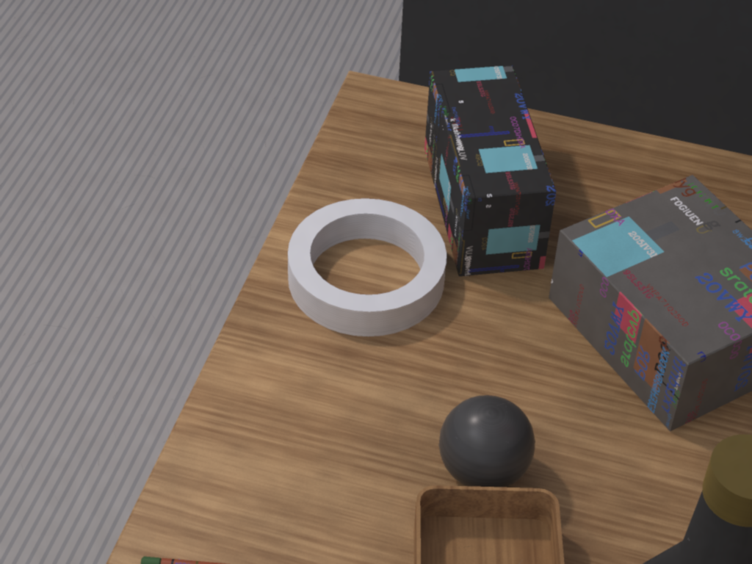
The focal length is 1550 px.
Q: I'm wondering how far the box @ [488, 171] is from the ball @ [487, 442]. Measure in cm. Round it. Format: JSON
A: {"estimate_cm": 21}
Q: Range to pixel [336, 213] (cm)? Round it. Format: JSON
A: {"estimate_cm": 105}
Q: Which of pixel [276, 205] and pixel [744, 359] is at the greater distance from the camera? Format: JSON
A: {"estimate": "pixel [276, 205]"}
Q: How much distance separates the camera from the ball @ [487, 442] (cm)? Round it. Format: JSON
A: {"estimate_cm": 89}
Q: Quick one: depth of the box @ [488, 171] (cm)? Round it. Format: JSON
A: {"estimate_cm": 101}
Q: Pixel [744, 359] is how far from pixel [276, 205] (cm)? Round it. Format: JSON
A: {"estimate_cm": 132}
